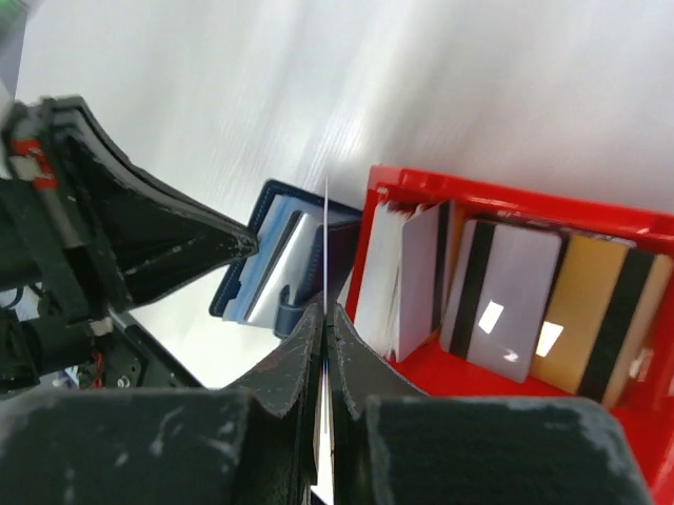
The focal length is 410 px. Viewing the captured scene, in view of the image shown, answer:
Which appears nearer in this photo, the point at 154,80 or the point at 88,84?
the point at 154,80

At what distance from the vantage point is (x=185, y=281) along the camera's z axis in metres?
0.235

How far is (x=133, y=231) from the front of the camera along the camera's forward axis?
0.205m

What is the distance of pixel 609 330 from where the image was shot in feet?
0.666

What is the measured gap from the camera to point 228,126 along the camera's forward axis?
34.8 cm

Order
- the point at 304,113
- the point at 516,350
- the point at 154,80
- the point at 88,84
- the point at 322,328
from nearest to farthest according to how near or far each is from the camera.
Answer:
the point at 322,328
the point at 516,350
the point at 304,113
the point at 154,80
the point at 88,84

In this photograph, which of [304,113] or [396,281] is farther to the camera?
[304,113]

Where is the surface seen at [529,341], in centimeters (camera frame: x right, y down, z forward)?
(10.6, 4.7, 22.7)

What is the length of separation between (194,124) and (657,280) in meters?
0.352

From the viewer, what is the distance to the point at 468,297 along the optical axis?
247 millimetres

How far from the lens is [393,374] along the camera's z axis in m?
0.085

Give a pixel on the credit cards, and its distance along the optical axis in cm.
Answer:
(506, 300), 23.4 cm

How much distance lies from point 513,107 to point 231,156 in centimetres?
22.2

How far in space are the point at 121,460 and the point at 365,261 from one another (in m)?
0.214

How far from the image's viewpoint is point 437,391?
0.219 m

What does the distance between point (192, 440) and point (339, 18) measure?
31.5 cm

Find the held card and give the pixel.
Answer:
(326, 226)

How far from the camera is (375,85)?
28.1 cm

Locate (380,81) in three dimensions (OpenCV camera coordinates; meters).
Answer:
(0.030, -0.118, 0.278)
